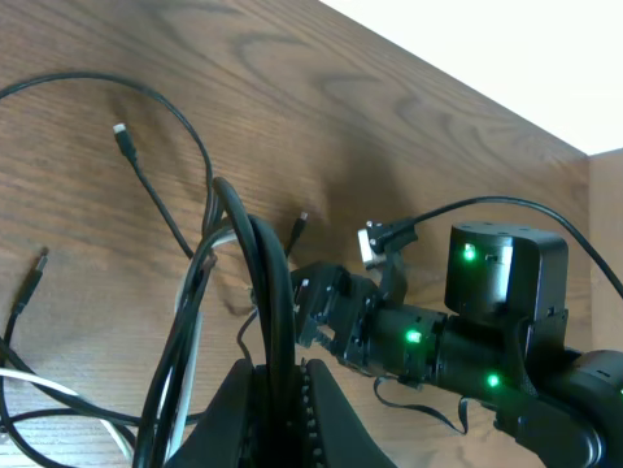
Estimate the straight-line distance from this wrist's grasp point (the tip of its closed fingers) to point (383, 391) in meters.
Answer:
0.457

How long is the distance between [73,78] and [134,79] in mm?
51

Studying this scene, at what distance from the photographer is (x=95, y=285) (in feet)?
1.101

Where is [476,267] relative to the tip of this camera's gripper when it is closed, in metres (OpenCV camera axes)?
(0.114, -0.013, 0.185)

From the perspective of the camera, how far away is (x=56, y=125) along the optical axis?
0.327m

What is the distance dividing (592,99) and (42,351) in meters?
0.825

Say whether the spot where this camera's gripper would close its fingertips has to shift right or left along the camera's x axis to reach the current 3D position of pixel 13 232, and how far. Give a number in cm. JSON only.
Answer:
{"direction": "left", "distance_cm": 22.0}

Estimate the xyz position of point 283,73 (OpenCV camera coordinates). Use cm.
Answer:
(-3.2, -17.7, 46.5)

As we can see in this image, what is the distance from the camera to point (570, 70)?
63.0 cm

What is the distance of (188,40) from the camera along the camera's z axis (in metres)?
0.402

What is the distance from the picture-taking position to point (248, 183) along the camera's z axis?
1.404ft

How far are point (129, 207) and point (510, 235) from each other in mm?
296

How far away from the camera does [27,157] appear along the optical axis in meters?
0.314

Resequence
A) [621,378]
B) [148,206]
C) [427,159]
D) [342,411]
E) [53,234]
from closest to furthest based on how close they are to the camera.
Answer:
[342,411]
[621,378]
[53,234]
[148,206]
[427,159]

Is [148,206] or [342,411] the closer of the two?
[342,411]

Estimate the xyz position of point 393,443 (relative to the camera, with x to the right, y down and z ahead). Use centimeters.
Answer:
(9.9, 25.5, 51.7)

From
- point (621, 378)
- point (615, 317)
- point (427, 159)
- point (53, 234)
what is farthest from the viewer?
point (615, 317)

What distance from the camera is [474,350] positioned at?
292 millimetres

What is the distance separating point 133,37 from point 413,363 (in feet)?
1.199

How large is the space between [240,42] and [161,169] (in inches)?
6.56

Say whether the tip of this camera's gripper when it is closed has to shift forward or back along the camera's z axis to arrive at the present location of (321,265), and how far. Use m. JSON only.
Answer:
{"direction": "forward", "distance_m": 0.240}

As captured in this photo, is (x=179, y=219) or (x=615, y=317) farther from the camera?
(x=615, y=317)

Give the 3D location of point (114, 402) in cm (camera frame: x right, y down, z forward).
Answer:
(-16.4, 14.0, 33.8)

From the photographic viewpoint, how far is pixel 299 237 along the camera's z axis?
46.0cm

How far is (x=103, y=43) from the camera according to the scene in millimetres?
354

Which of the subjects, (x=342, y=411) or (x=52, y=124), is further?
(x=52, y=124)

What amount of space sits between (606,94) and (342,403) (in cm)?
80.0
